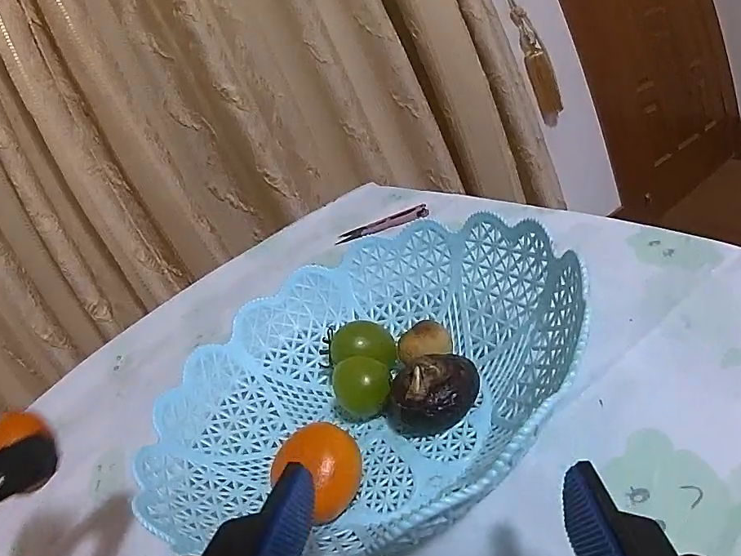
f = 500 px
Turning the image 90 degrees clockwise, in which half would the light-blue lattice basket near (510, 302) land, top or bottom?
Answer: bottom
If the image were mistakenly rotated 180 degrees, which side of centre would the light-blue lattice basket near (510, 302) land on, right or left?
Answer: left
